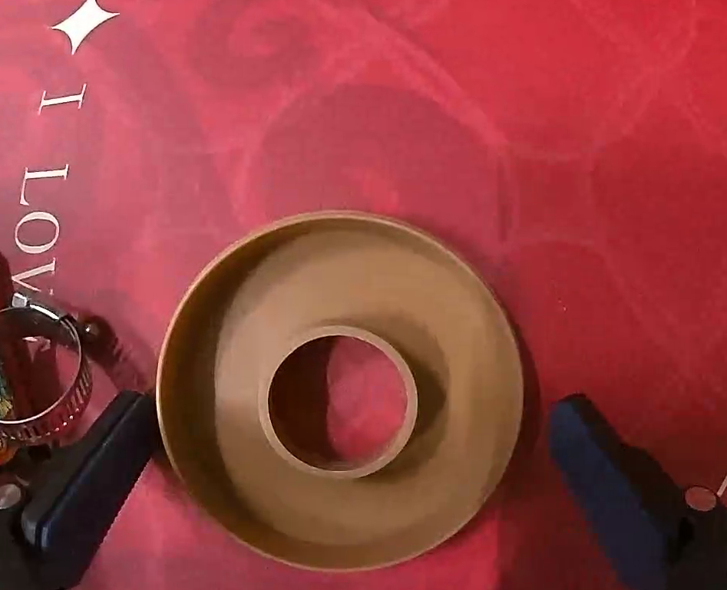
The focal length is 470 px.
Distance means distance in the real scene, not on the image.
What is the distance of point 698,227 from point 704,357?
0.040 metres

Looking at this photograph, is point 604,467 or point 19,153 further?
point 19,153

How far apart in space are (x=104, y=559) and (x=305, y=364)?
87 mm

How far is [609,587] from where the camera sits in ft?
0.362

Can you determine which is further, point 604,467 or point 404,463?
point 404,463

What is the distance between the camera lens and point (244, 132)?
0.118m

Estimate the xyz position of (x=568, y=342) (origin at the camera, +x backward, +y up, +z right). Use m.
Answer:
(-0.116, -0.013, 0.054)

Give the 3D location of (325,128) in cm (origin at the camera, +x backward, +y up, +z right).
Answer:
(-11.9, 4.4, -1.0)

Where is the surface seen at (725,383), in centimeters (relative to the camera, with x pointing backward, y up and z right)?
(-11.6, -3.1, 11.4)

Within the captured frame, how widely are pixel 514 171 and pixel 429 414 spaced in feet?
0.219

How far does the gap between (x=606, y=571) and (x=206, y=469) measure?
0.118 metres

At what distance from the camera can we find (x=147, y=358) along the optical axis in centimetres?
11.3

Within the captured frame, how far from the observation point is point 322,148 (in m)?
0.118

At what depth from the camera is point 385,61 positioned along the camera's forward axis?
0.121 metres

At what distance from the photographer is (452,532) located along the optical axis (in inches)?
4.08

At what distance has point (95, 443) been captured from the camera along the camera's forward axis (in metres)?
0.081

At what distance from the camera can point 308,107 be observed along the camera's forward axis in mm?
119

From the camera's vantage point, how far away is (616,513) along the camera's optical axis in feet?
0.233

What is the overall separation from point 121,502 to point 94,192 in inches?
3.27

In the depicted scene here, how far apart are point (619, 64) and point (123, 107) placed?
0.509 ft
